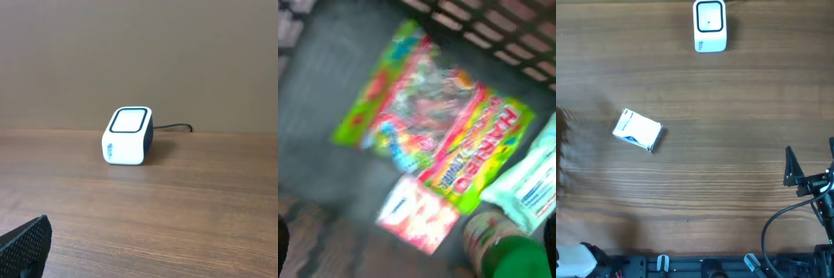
<question>How far is the scanner at (128, 135) beyond where the jaws currently end, along the gripper axis?
(A) 0.391 m
(B) 0.198 m</question>
<answer>(A)</answer>
<question>Before grasping the scanner at (128, 135), should you move the gripper right?
(A) No
(B) Yes</question>
<answer>(A)</answer>
